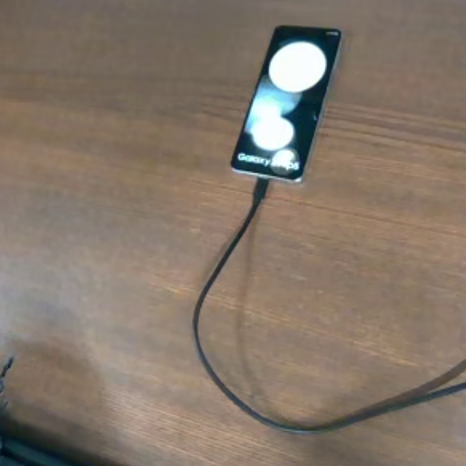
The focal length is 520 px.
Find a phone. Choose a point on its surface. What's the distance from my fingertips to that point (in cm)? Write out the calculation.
Where the fingertips would meet: at (245, 375), depth: about 9.5 cm
Phone: at (285, 111), depth: about 49.6 cm
Forward = object depth - fingertip depth = 49.6 - 9.5 = 40.1 cm
Right of the fingertips: about 3.7 cm
Down from the fingertips: about -10.5 cm
Total distance = sqrt(forward^2 + right^2 + down^2) = sqrt(40.1^2 + 3.7^2 + (-10.5)^2) = 41.6 cm
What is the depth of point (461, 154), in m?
0.44
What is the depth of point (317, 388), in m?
0.40
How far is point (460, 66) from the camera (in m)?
0.47
